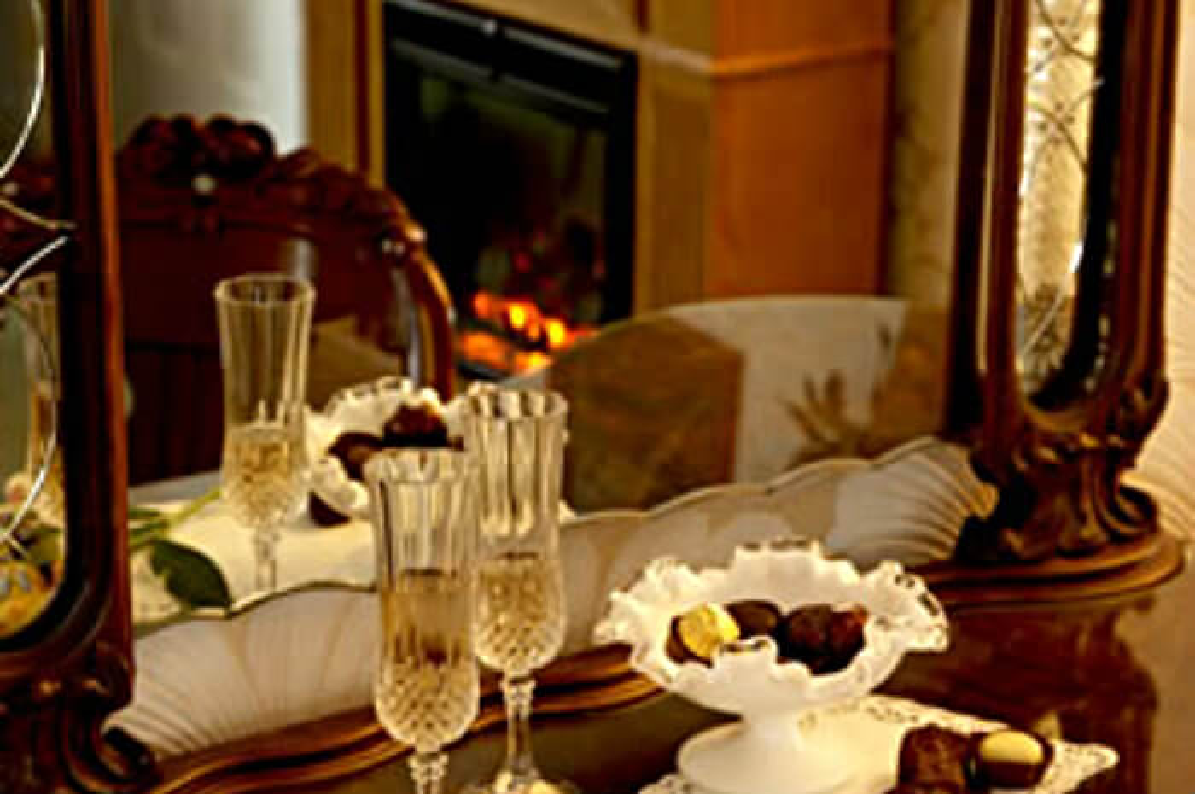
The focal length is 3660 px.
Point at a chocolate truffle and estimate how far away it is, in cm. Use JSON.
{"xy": [1009, 758], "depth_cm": 161.9}
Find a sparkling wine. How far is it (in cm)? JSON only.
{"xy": [427, 659], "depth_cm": 153.7}
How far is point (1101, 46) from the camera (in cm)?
191.4
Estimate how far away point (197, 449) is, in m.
1.87
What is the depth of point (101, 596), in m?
1.55
